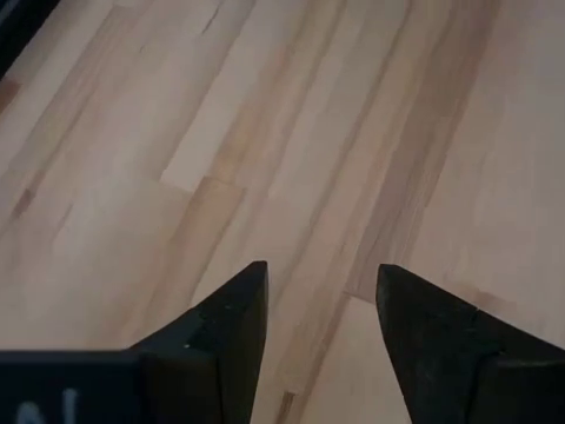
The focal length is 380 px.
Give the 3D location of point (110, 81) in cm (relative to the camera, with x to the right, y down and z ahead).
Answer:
(-10.6, -8.0, 23.8)

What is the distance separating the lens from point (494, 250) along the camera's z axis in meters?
0.182

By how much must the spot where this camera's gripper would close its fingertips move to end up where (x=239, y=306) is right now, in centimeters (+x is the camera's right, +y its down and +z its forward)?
(-2.2, -0.1, -3.3)

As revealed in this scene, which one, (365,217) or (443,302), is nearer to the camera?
(443,302)

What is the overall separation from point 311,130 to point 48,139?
0.509 feet

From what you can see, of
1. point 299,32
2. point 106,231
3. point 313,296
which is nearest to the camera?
point 313,296

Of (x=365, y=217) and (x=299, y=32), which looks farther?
(x=299, y=32)

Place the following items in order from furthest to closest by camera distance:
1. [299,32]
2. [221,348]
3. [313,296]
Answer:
[299,32] → [313,296] → [221,348]

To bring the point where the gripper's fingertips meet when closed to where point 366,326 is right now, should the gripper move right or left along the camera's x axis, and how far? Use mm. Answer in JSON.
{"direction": "right", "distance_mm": 26}

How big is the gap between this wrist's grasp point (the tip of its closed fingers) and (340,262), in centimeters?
8.0

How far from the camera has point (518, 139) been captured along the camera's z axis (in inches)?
7.82

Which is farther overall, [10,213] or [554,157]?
[10,213]

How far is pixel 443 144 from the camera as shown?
0.202m

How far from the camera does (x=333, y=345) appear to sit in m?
0.175

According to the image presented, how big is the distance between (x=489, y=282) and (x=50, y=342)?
8.49 inches

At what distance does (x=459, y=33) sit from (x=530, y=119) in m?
0.067

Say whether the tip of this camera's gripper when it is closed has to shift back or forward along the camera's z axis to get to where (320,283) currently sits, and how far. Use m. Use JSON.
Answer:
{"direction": "forward", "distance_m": 0.076}

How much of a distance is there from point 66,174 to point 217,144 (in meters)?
0.088

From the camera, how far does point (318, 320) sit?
0.590 ft

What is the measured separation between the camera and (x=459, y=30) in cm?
22.4

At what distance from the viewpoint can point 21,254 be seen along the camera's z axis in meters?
0.206

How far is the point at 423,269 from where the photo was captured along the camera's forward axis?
182 mm

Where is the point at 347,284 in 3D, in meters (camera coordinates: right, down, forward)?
(0.032, 0.035, 0.184)

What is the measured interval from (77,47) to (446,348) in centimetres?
27.6

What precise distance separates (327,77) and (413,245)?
0.358ft

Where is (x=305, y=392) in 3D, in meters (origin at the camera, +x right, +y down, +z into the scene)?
(0.010, 0.082, 0.170)

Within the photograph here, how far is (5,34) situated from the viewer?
242mm
